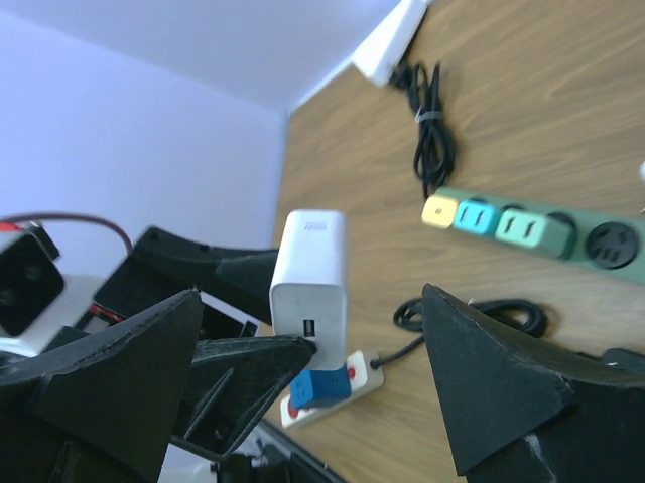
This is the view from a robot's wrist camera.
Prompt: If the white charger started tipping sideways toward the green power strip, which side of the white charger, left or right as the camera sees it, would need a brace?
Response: right

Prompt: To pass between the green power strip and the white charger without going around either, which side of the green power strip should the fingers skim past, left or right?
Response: left

